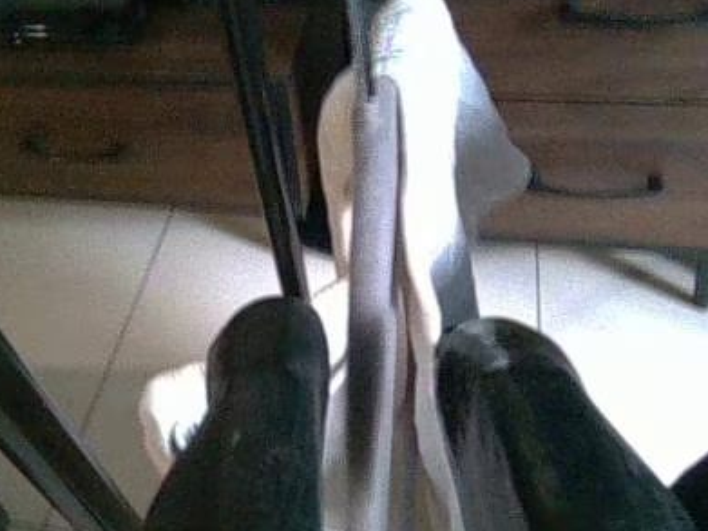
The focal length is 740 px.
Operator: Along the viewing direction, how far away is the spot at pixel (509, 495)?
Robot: 71 millimetres from the camera.
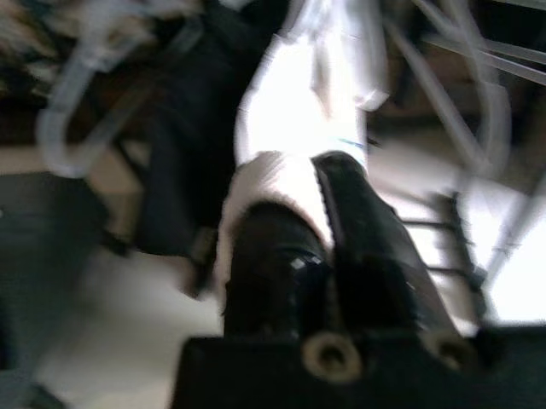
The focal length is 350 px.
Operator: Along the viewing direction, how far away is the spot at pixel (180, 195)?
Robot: 378 millimetres from the camera.
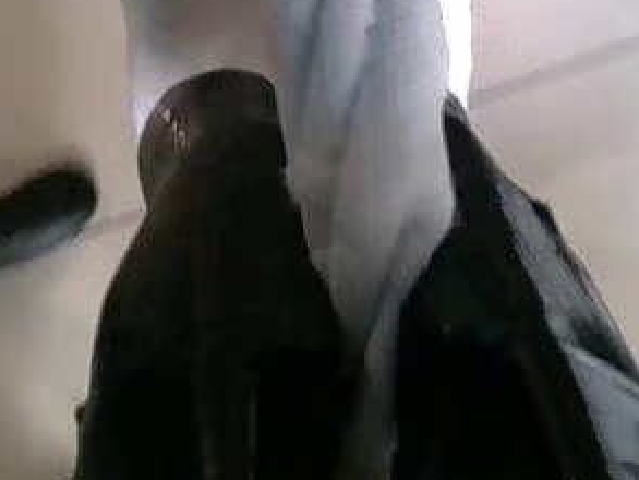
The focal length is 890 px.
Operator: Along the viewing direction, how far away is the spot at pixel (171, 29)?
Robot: 106 millimetres from the camera.
